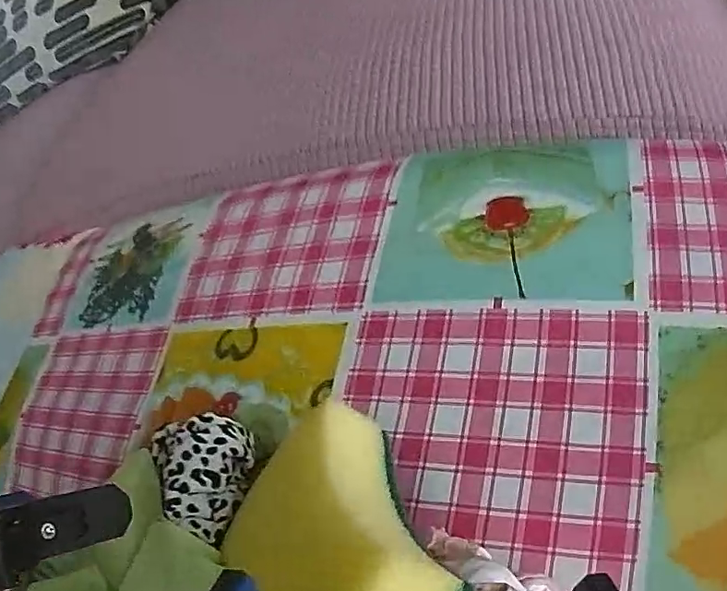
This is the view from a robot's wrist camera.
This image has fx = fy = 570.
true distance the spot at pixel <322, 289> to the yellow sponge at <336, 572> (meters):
0.160
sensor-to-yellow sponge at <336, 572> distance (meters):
0.126
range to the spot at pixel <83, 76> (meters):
0.795
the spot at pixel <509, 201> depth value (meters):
0.251
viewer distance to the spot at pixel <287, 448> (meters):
0.183
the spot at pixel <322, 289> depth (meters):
0.270
